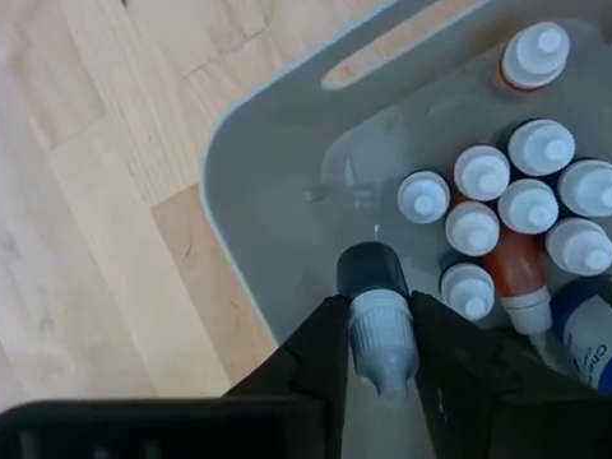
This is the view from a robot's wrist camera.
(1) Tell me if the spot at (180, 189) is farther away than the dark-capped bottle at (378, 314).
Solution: yep
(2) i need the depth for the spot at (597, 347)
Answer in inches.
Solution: ~4.2 in
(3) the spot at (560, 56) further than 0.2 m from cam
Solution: nope
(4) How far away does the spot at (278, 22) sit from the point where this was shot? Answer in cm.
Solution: ~17.1 cm
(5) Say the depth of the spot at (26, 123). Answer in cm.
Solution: ~22.2 cm
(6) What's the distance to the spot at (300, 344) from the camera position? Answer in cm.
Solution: ~7.6 cm
